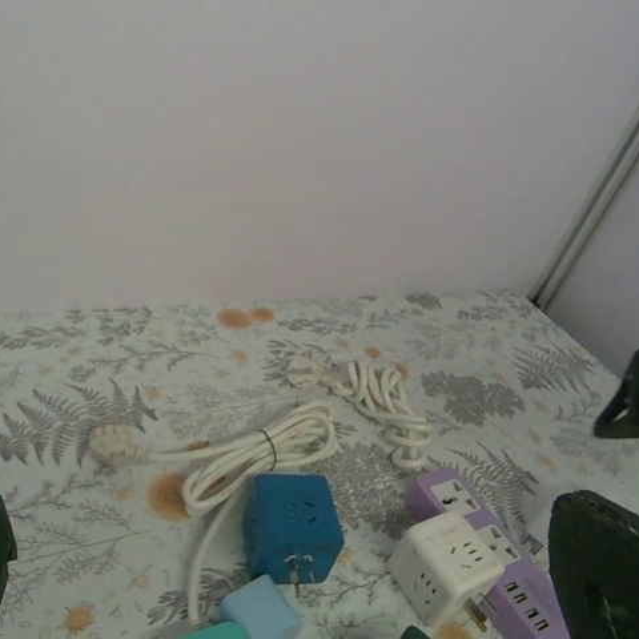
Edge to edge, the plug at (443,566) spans 0.072 m.
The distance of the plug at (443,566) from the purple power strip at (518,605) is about 0.075 m.
